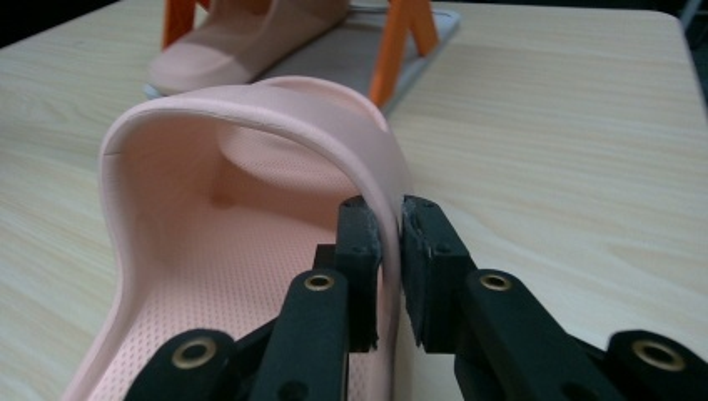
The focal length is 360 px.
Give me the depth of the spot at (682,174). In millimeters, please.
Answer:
215 mm
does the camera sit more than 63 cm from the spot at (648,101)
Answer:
no
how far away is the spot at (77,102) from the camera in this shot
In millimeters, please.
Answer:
367 mm
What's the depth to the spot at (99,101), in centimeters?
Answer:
36.4 cm
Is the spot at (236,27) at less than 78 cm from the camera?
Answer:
yes
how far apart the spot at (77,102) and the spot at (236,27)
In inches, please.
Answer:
7.1 in
